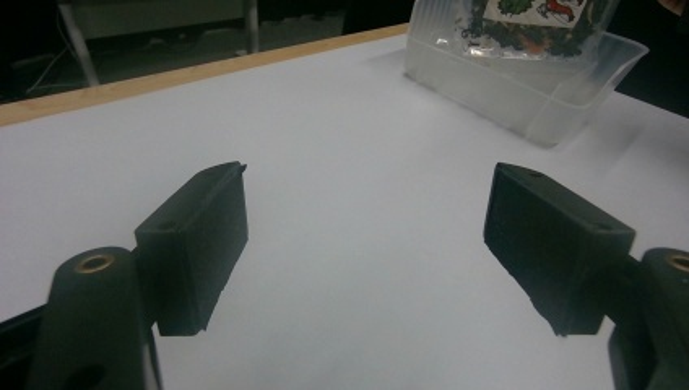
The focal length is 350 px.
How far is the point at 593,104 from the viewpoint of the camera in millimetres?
353

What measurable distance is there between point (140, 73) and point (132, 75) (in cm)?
3.5

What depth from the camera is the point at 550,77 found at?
42.6 centimetres

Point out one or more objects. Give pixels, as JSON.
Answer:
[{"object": "bag", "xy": [540, 18]}, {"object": "tub", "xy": [537, 88]}]

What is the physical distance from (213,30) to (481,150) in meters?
2.159

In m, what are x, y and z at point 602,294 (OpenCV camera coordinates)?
(0.055, 0.021, 0.075)

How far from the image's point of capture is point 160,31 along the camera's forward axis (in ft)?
6.024

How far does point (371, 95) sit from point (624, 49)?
0.282m

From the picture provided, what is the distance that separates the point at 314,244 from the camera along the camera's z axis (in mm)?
242

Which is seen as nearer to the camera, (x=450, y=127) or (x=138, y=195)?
(x=138, y=195)

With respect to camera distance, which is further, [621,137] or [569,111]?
[621,137]

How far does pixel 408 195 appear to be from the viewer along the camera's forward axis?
0.292 meters

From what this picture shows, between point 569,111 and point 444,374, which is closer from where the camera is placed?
point 444,374

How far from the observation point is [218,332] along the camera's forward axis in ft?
0.620

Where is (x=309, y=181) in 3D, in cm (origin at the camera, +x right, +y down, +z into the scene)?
(-2.9, -1.2, 29.0)

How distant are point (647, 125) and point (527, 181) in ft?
1.676

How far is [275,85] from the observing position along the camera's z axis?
1.329 ft

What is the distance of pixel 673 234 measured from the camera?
0.982 ft
